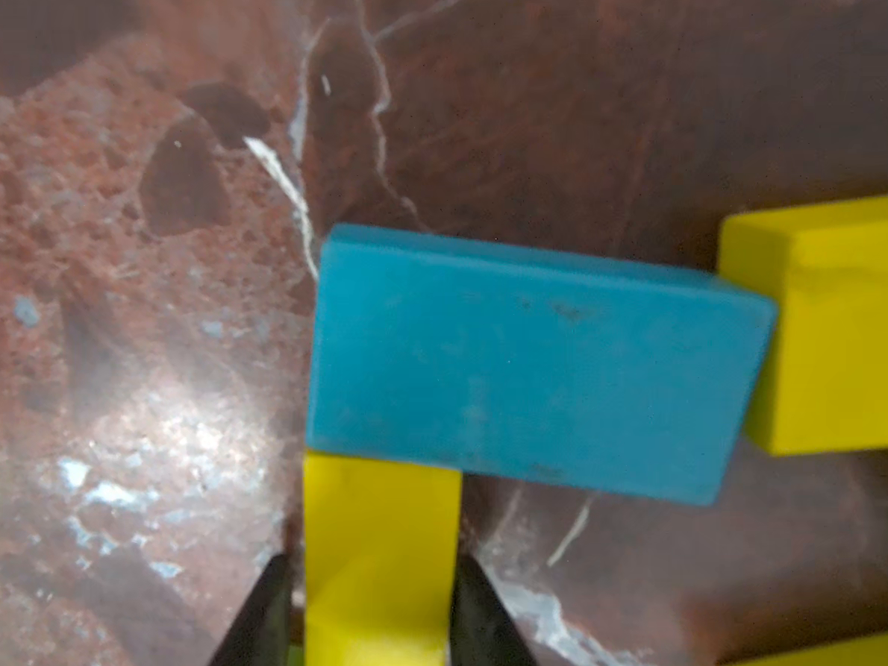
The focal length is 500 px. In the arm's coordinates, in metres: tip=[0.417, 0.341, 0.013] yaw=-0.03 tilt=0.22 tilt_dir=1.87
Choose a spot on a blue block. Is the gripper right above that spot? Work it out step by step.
Blue block: pixel (516, 362)
Where the gripper would land: (372, 575)
Error right in the picture ≈ 0.021 m
Error up in the picture ≈ 0.047 m
Picture right, in the arm's axes = (cos(yaw), sin(yaw)) = (cos(-0.03), sin(-0.03)) = (1.000, -0.030)
Picture up, in the arm's axes = (-sin(yaw), cos(yaw)) = (0.030, 1.000)
Move = error right × picture right + error up × picture up = 0.021 × (1.000, -0.030) + 0.047 × (0.030, 1.000) = (0.022, 0.046) m
New position = tip + move = (0.417, 0.341) + (0.022, 0.046) = (0.439, 0.387) m
Length of the move = √(0.022² + 0.046²) = 0.051 m
Lined up (within 0.02 m)? 0.051 ≥ 0.02, so no
